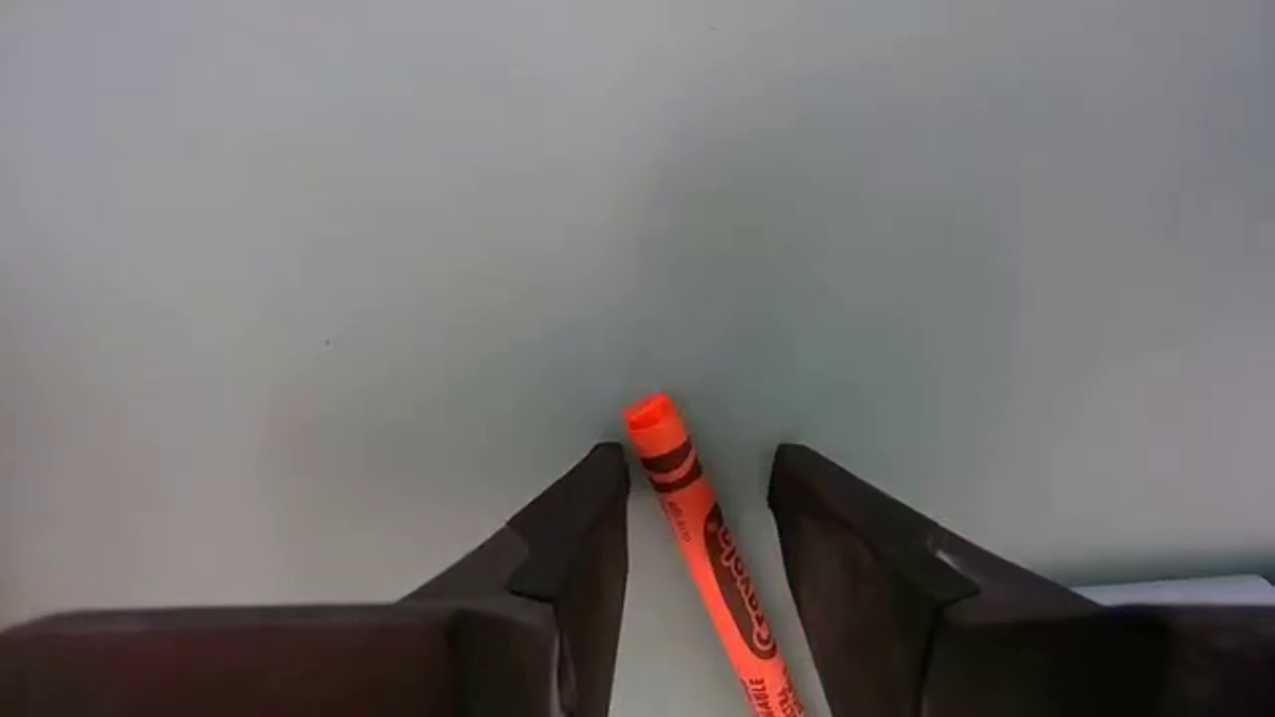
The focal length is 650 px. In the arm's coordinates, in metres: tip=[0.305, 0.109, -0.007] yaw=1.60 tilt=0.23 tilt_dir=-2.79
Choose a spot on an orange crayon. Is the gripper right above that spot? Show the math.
Orange crayon: at (658, 429)
Where the gripper would land: (702, 476)
Gap right in the picture ≈ -0.007 m
Gap up in the picture ≈ 0.013 m
Picture right, in the arm's axes = (cos(yaw), sin(yaw)) = (cos(1.60), sin(1.60)) = (-0.029, 1.000)
Picture up, in the arm's axes = (-sin(yaw), cos(yaw)) = (-1.000, -0.029)
Move = gap right * picture right + gap up * picture up = -0.007 * (-0.029, 1.000) + 0.013 * (-1.000, -0.029) = (-0.013, -0.007) m
Goal = tip + move = (0.305, 0.109) + (-0.013, -0.007) = (0.292, 0.102) m
Length of the move = sqrt((-0.013)^2 + (-0.007)^2) = 0.015 m
Lined up (within 0.02 m)? 0.015 < 0.02, so yes
